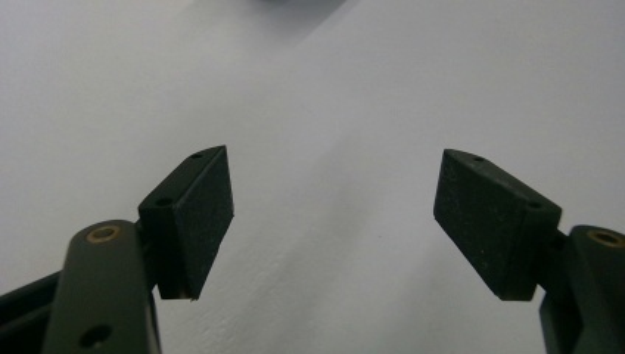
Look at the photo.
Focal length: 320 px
<question>Depth reading at the surface at (326, 191)? (in cm)</question>
<answer>18.5 centimeters.</answer>
<question>please estimate depth for the surface at (509, 219)
(in cm)</question>
<answer>7.7 centimeters.</answer>
<question>Depth to the surface at (441, 19), please. (in cm)</question>
<answer>22.9 centimeters.</answer>
<question>Any idea how far the surface at (507, 320) is from the surface at (596, 84)? (in cm)</question>
<answer>16.5 centimeters.</answer>
<question>Guess how far the surface at (507, 320) is from the lens. (in cm)</question>
<answer>15.7 centimeters.</answer>
<question>Estimate the distance that separates the surface at (441, 19) and the surface at (521, 16). (in cm)</question>
<answer>5.7 centimeters.</answer>
<question>distance camera the surface at (521, 16)
(in cm)</question>
<answer>22.8 centimeters.</answer>
<question>distance from camera to the surface at (574, 99)? (in cm)</question>
<answer>20.3 centimeters.</answer>
